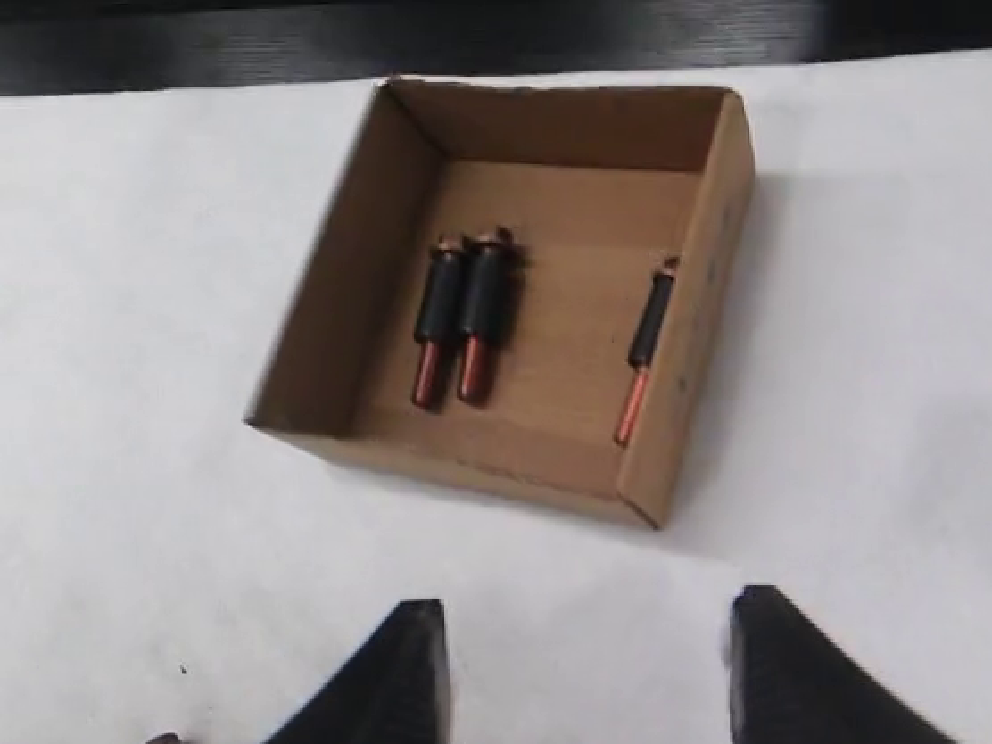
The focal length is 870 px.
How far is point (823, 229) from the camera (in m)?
0.33
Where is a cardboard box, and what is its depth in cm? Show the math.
Pixel: (609, 179)
Endpoints: (455, 483), (553, 90)
Apparent size = √((553 − 455)² + (483 − 90)²) = 405 px
Real size ≈ 15.7 cm
Depth = focal length × real size / apparent size = 870 × 15.7 / 405 = 33.7 cm
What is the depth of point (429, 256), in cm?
37.4
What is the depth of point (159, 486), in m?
0.39
